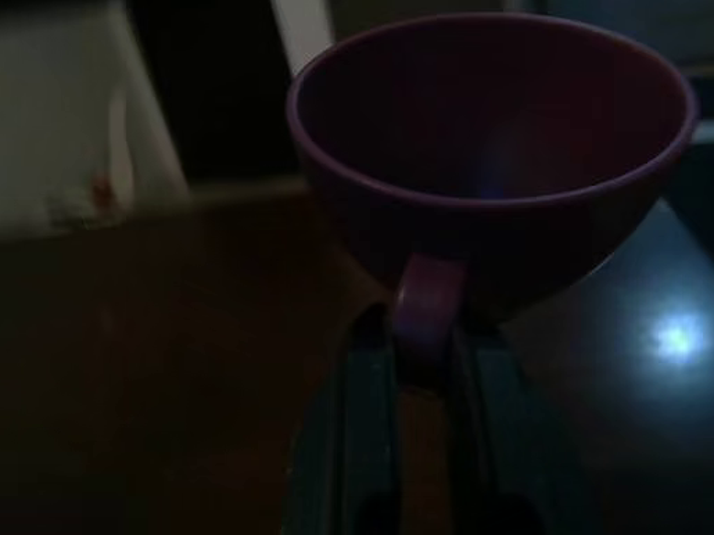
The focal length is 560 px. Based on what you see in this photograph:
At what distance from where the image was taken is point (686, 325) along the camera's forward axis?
31.9cm

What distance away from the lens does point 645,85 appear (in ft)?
0.435

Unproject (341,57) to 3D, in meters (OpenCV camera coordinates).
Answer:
(-0.004, -0.059, 0.155)

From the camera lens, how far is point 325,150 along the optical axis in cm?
14.8

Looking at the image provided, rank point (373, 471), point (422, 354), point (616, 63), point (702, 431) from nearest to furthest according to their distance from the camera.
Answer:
1. point (373, 471)
2. point (422, 354)
3. point (616, 63)
4. point (702, 431)

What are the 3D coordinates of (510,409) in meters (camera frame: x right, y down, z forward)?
(0.021, 0.019, 0.078)

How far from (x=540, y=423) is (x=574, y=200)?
41mm

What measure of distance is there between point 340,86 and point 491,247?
7.6 cm

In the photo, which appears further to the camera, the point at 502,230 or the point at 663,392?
the point at 663,392

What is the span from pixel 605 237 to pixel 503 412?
0.161ft

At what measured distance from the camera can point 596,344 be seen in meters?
0.320

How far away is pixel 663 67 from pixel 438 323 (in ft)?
0.272

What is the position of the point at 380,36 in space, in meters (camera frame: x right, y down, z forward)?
(0.007, -0.067, 0.161)

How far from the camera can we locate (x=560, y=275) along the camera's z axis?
0.378 feet

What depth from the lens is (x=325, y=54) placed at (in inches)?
5.94

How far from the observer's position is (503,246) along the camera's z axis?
0.336ft

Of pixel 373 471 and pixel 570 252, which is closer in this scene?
pixel 373 471

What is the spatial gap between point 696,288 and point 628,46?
259 millimetres

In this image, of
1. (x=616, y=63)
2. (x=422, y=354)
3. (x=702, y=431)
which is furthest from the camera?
(x=702, y=431)

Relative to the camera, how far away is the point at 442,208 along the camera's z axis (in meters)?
0.098

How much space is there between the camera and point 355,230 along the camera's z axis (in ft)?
0.387

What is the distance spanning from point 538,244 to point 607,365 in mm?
232

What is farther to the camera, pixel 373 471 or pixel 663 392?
pixel 663 392
